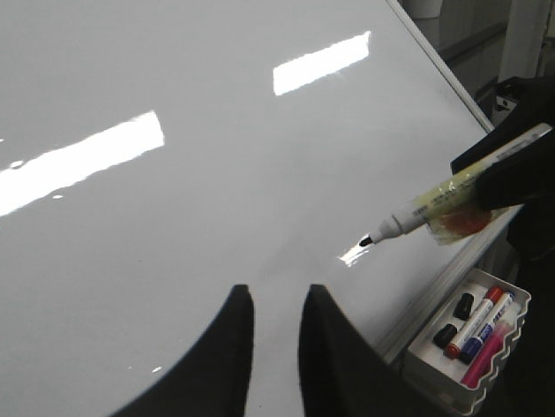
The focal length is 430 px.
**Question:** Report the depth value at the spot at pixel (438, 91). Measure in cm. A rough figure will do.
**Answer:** It's 54 centimeters away.

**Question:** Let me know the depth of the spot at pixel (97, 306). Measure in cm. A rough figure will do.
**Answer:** About 25 centimeters.

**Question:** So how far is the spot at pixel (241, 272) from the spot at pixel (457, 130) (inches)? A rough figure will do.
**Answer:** Roughly 14 inches.

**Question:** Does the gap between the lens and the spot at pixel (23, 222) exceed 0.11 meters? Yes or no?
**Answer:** Yes

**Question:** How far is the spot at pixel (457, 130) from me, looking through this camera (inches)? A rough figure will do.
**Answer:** Somewhere near 21 inches.

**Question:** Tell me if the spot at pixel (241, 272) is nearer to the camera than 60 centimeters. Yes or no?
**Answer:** Yes

